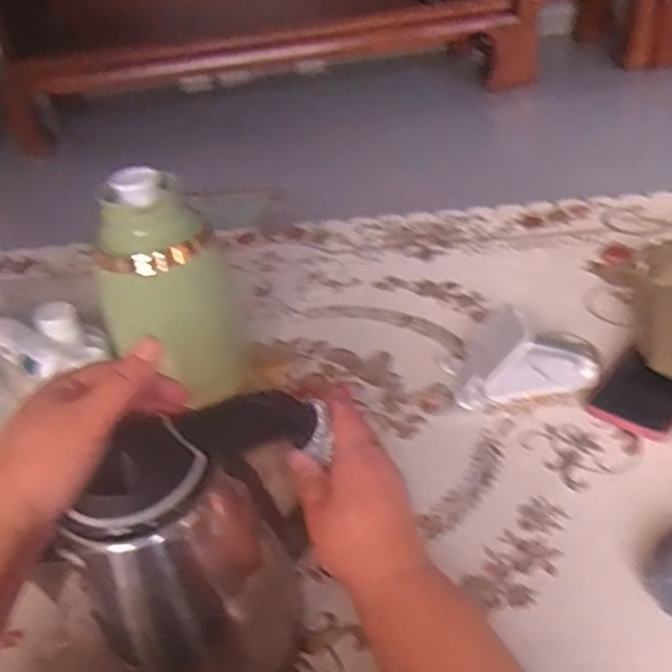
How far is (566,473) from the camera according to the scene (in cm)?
60.0

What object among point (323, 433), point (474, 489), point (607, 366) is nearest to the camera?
point (323, 433)

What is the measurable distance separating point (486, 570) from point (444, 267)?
0.437 m

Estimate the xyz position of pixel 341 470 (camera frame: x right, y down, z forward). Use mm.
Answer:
(3, 86, 448)

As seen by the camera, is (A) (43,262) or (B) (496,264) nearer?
(B) (496,264)

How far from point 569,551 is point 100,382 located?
0.371m

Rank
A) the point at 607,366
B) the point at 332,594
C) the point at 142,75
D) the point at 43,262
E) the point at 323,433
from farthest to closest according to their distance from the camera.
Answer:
the point at 142,75, the point at 43,262, the point at 607,366, the point at 332,594, the point at 323,433

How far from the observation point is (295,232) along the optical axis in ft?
3.159

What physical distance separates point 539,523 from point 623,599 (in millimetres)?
81

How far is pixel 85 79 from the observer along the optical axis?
2445mm

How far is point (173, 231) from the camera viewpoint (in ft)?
2.068

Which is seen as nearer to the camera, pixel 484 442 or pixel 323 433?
pixel 323 433

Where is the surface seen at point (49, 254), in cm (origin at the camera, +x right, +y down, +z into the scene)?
(-41.1, -11.7, 100.5)

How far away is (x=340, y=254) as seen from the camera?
3.056 ft

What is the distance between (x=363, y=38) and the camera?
2517 millimetres

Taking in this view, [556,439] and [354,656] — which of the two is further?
[556,439]

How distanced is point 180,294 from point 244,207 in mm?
1070

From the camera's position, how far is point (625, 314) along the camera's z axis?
766 millimetres

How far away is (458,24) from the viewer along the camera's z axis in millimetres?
2612

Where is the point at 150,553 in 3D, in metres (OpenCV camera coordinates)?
(-0.101, 0.119, 0.382)

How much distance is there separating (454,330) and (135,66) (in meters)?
2.204

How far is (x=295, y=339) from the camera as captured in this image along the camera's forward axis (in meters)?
0.787

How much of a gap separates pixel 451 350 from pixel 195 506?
0.396m
